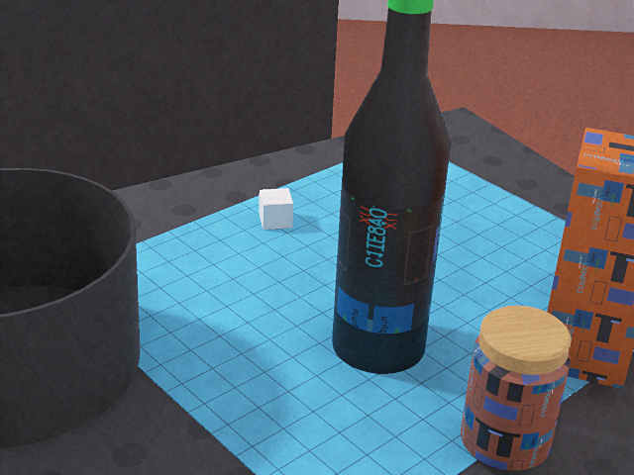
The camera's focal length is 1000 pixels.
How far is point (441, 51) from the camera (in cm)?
374.9
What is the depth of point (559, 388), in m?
0.661
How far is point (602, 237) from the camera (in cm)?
71.3
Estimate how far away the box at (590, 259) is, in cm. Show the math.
Real span ≈ 19.7 cm
Opposite edges: (590, 129), (590, 381)
Apparent span = 381 - 129 = 252 px
Depth = focal length · real span / apparent span = 1000 · 19.7 / 252 = 78.2 cm
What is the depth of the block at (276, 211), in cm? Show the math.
Real span ≈ 3.7 cm
Opposite edges: (276, 189), (276, 228)
Apparent span = 228 - 189 = 39 px
Depth = focal length · real span / apparent span = 1000 · 3.7 / 39 = 94.9 cm
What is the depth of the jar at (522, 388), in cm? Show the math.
Real span ≈ 6.2 cm
Opposite edges: (469, 380), (561, 395)
Apparent span = √((561 - 469)² + (395 - 380)²) = 93 px
Depth = focal length · real span / apparent span = 1000 · 6.2 / 93 = 66.7 cm
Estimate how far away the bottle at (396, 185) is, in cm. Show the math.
Real span ≈ 7.3 cm
Opposite edges: (342, 179), (444, 191)
Apparent span = √((444 - 342)² + (191 - 179)²) = 103 px
Depth = focal length · real span / apparent span = 1000 · 7.3 / 103 = 70.9 cm
